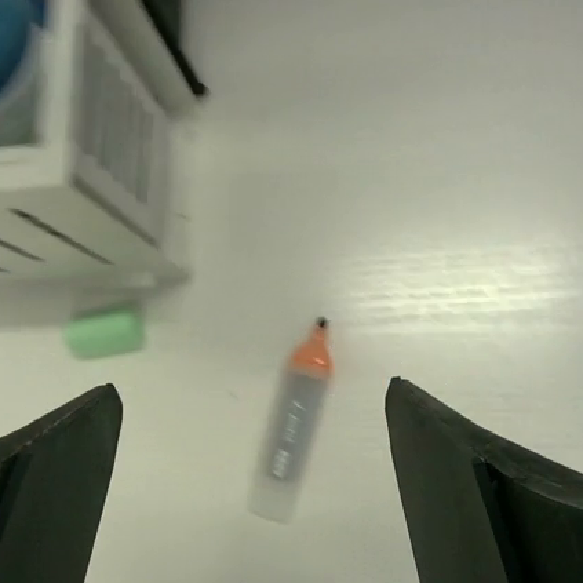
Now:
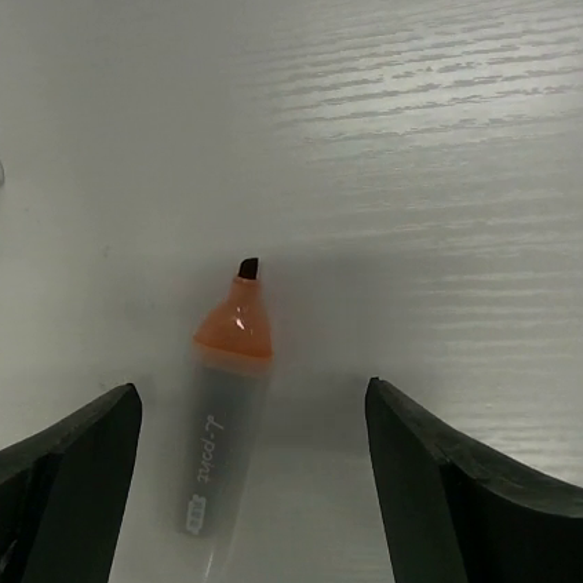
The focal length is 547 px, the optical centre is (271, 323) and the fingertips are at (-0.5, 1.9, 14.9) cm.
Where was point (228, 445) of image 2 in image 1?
[304, 421]
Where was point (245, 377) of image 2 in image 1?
[315, 378]
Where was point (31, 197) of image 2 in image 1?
[206, 292]
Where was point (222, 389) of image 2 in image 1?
[302, 386]
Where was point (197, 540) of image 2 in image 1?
[280, 482]
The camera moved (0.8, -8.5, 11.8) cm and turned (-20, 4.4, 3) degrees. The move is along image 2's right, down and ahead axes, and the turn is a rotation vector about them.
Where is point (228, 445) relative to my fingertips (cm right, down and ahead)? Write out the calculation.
Match in image 1: (304, 421)
Lens distortion: small
Without the rotation = (304, 421) rotated by (20, -4.4, -3) degrees = (262, 227)
Parallax in y = 227 − 445 = -218 px
Pixels from centre = 227 − 323 = -96 px
Depth = (focal length × move down − pixels from centre × move ahead) ÷ parallax = (547 × (-8.5) − (-96) × 11.8) ÷ (-218) = (-4649.5 − (-1132.8)) ÷ (-218) = -3516.7 ÷ (-218) = 16.1 cm
Right of the camera = (x − centre x) × depth ÷ focal length = (228 − 271) × 16.1 ÷ 547 = -1.3 cm
Down from the camera = (y − centre y) × depth ÷ focal length = (445 − 323) × 16.1 ÷ 547 = 3.6 cm
Offset = (right, down, depth) − fingertips = (-1.3, 3.6, 16.1) − (-0.5, 1.9, 14.9) = (-0.8, 1.7, 1.2) cm
If I closed now, would that point be between the fingertips? no
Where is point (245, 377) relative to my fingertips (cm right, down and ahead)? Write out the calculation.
Match in image 1: (315, 378)
Lens distortion: small
Without the rotation = (315, 378) rotated by (20, -4.4, -3) degrees = (271, 183)
Parallax in y = 183 − 377 = -194 px
Pixels from centre = 183 − 323 = -140 px
Depth = (focal length × move down − pixels from centre × move ahead) ÷ parallax = (547 × (-8.5) − (-140) × 11.8) ÷ (-194) = (-4649.5 − (-1652)) ÷ (-194) = -2997.5 ÷ (-194) = 15.5 cm
Right of the camera = (x − centre x) × depth ÷ focal length = (245 − 271) × 15.5 ÷ 547 = -0.7 cm
Down from the camera = (y − centre y) × depth ÷ focal length = (377 − 323) × 15.5 ÷ 547 = 1.5 cm
Offset = (right, down, depth) − fingertips = (-0.7, 1.5, 15.5) − (-0.5, 1.9, 14.9) = (-0.2, -0.4, 0.6) cm
If I closed now, would that point be between the fingertips? maybe
